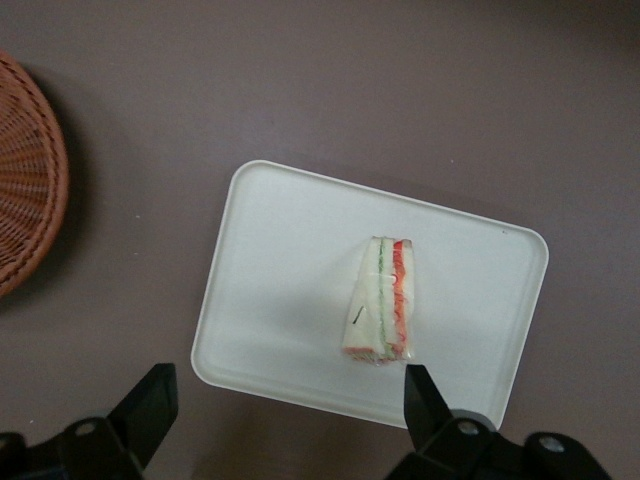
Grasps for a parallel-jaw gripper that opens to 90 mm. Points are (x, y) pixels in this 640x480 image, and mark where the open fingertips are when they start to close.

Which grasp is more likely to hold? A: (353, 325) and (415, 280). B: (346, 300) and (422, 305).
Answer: B

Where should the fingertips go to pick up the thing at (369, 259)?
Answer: [[350, 299], [418, 305]]

